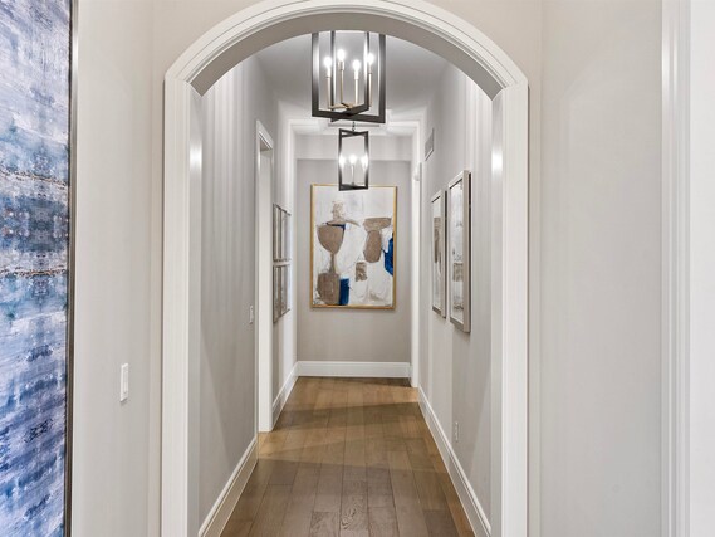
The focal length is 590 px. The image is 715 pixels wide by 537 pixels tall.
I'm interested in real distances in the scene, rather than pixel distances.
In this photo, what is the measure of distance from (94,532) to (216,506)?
145 cm

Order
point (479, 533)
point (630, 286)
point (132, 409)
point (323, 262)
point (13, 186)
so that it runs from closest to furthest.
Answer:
point (13, 186) → point (630, 286) → point (132, 409) → point (479, 533) → point (323, 262)

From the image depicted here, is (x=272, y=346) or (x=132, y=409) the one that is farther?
(x=272, y=346)

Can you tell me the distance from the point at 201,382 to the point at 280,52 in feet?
8.38

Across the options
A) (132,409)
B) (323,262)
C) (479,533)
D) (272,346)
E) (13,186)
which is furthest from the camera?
(323,262)

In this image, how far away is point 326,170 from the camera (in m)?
6.92

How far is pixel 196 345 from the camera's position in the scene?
6.82 ft

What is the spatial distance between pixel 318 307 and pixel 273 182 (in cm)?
243

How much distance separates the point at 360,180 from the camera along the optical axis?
562 centimetres

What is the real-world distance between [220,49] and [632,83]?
51.3 inches

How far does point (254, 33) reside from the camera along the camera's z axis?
2001 millimetres

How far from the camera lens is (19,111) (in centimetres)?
110

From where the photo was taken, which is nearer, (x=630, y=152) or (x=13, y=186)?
(x=13, y=186)

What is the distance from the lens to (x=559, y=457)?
179 centimetres

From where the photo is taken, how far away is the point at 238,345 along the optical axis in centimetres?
345

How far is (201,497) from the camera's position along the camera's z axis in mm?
2589

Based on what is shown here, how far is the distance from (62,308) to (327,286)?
5.68 m

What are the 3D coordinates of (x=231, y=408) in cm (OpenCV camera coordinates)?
(-70, 78, 329)

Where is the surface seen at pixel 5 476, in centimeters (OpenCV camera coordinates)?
(-64, 38, 108)

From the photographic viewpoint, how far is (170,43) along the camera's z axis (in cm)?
199

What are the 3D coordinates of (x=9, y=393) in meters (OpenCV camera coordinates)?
(-0.64, 0.23, 1.08)

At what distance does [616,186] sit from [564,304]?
46 centimetres

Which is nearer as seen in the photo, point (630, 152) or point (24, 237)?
point (24, 237)
